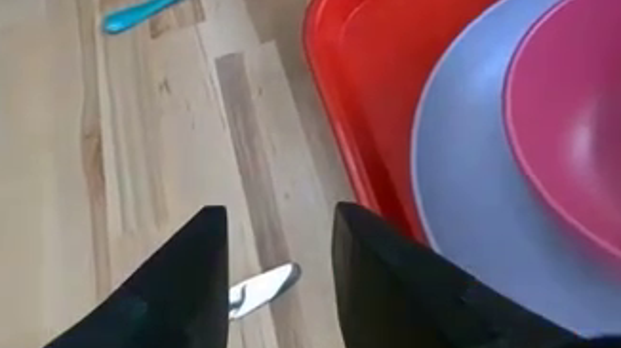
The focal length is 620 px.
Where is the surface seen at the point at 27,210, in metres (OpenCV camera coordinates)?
(-0.189, 0.025, 0.394)

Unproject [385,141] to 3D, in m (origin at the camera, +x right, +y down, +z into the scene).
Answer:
(0.042, -0.020, 0.370)

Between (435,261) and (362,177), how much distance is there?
25.7cm

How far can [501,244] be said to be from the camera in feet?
1.04

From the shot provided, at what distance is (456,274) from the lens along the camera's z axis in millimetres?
80

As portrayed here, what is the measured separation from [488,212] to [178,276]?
0.27m

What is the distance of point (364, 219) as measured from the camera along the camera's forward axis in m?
0.10

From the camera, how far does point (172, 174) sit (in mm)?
388

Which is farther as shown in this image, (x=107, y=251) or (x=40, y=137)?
(x=40, y=137)

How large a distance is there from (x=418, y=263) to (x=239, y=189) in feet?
0.97

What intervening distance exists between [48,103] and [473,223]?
12.08 inches

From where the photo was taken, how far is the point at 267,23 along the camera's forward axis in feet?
1.43

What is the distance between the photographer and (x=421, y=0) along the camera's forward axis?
1.371 feet

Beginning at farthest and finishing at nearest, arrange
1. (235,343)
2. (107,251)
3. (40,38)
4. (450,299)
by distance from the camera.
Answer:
(40,38), (107,251), (235,343), (450,299)

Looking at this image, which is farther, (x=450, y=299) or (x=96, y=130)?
(x=96, y=130)

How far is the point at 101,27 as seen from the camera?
1.538 feet

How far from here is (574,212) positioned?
0.29m

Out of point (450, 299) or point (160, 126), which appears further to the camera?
point (160, 126)

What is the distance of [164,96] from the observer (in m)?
0.42

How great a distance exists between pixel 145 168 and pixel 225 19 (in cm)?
13.0

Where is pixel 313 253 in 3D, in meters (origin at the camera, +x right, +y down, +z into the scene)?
(0.000, 0.043, 0.347)

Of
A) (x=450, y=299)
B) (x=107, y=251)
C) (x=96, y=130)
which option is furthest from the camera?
(x=96, y=130)

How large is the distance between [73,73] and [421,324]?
0.44 metres
